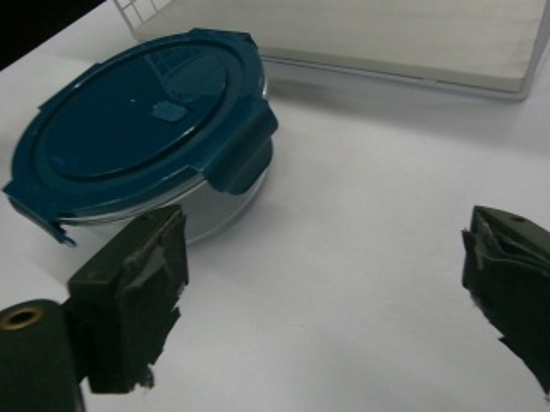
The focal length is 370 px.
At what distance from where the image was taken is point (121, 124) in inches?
8.04

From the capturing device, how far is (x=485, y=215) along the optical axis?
0.09 meters

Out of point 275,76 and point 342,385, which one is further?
point 275,76

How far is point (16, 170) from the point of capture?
206 millimetres

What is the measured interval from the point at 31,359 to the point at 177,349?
0.14 m

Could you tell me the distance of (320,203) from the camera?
0.22 metres

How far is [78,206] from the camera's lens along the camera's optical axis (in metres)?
0.18

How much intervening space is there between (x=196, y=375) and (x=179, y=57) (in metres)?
0.18

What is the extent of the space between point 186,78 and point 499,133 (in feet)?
0.61

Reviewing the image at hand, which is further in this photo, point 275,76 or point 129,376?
point 275,76

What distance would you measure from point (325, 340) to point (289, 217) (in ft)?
0.25

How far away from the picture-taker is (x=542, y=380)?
7.0cm

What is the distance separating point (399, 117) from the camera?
24.6 cm

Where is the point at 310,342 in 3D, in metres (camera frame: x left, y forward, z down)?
(-0.017, 0.175, 0.064)

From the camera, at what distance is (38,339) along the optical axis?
6.0cm

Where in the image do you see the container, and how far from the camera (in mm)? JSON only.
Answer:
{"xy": [143, 110], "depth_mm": 206}

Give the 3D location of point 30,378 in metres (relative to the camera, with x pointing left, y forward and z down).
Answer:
(0.033, 0.053, 0.024)

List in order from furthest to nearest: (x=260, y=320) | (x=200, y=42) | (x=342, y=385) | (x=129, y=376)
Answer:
(x=200, y=42) → (x=260, y=320) → (x=342, y=385) → (x=129, y=376)
